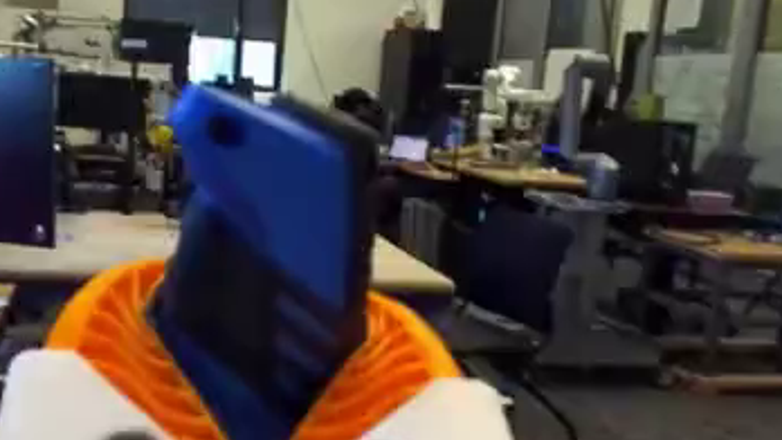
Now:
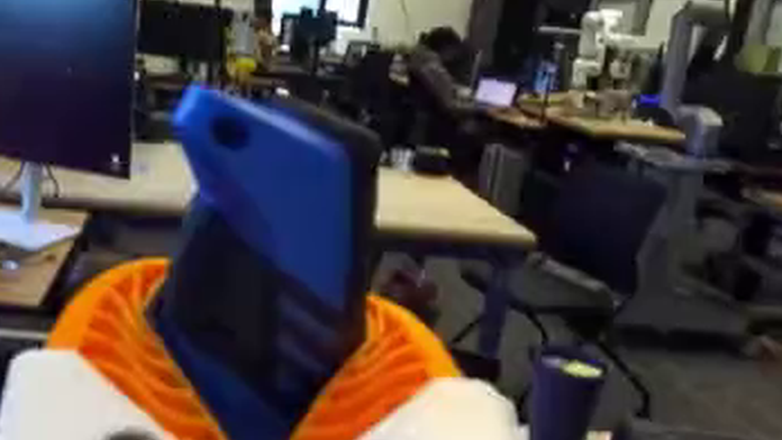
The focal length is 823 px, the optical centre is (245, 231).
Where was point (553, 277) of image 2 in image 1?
[476, 321]
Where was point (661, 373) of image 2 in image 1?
[586, 408]
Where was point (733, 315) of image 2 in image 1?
[647, 348]
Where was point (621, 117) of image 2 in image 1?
[527, 166]
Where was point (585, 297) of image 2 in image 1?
[507, 339]
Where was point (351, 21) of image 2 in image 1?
[267, 86]
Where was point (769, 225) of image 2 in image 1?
[672, 261]
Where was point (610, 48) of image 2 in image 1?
[511, 102]
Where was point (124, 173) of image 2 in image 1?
[50, 244]
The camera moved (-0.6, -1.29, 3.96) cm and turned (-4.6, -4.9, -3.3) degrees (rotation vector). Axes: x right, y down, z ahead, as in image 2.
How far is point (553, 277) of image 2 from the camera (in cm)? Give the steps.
Match in image 1: (476, 321)
Lens distortion: small
Corrected for the turn = (476, 321) rotated by (4.6, 4.9, 3.3) degrees = (548, 272)
Shift in x = 548 - 553 = -5 px, too small to triangulate
Estimated depth ~ 289.6 cm
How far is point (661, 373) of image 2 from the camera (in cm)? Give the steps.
Match in image 1: (586, 408)
Lens distortion: small
Corrected for the turn = (586, 408) rotated by (4.6, 4.9, 3.3) degrees = (656, 367)
Shift in y = 367 - 373 = -6 px, too small to triangulate
Estimated depth ~ 336.6 cm
